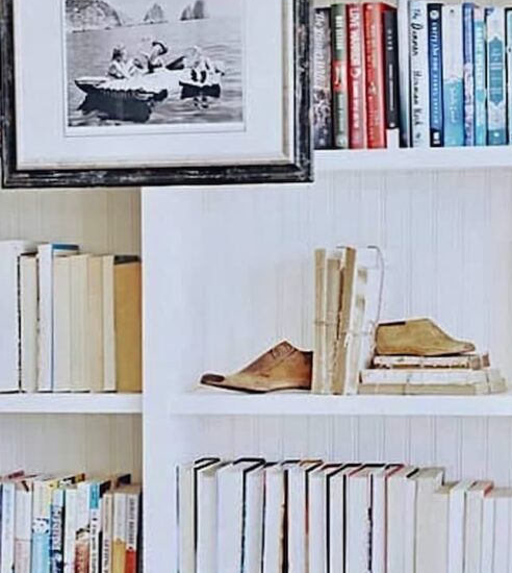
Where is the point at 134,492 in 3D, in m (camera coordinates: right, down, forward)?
(-0.19, 0.32, 2.86)

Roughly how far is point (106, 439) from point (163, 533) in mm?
281

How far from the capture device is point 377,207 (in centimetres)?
292

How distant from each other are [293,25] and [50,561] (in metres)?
0.90

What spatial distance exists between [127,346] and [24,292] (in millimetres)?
184

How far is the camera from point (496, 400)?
2.68m

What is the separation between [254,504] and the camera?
110 inches

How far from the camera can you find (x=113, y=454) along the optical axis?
3001 mm

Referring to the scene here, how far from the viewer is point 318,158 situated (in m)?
2.73

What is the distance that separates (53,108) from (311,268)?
48 cm

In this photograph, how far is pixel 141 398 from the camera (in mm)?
2779

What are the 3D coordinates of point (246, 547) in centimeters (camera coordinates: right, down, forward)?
(-1, 39, 278)

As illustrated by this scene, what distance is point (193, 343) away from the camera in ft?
9.51

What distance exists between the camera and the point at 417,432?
291 centimetres

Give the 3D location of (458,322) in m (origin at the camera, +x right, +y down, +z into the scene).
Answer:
(0.31, 0.06, 2.89)

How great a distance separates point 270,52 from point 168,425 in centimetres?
57

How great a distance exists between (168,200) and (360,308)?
330 millimetres

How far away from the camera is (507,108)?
2715mm
